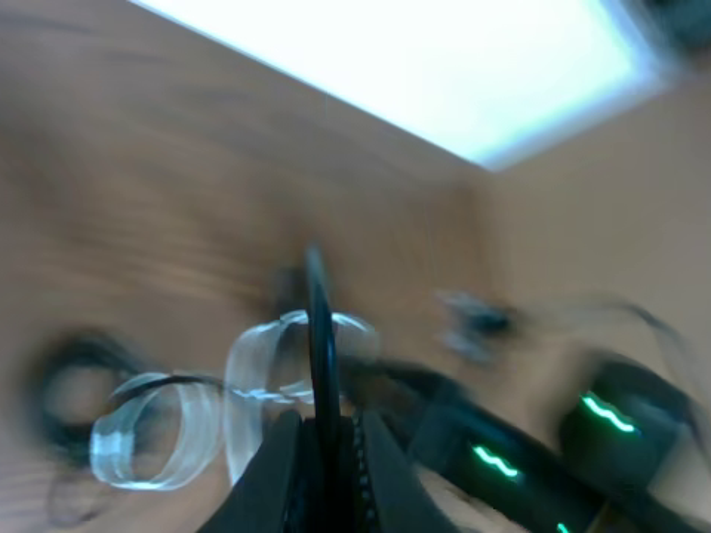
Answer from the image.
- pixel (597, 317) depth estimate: 89.7 centimeters.
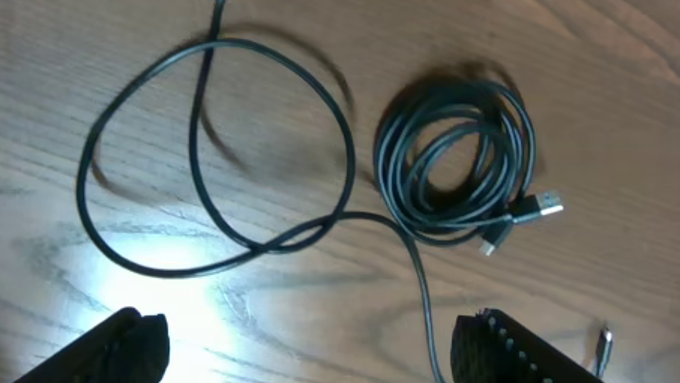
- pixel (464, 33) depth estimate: 29.0 centimeters.
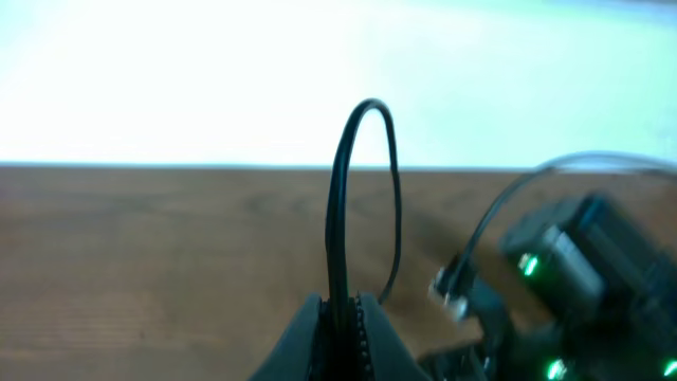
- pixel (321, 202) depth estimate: 67.9 centimeters.
